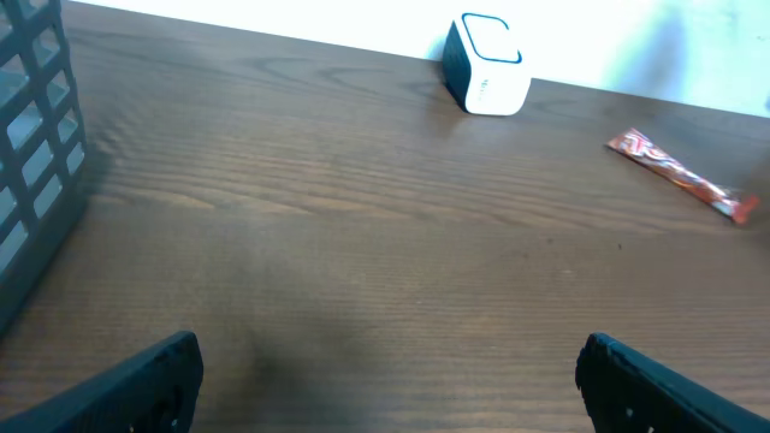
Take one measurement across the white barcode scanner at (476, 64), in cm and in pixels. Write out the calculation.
Real size ≈ 11.2 cm
Edge pixels: (443, 64), (527, 64)
Size in pixels = 527 - 443 = 84 px
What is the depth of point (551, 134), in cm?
51.6
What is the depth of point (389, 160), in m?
0.39
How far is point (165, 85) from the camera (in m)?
0.40
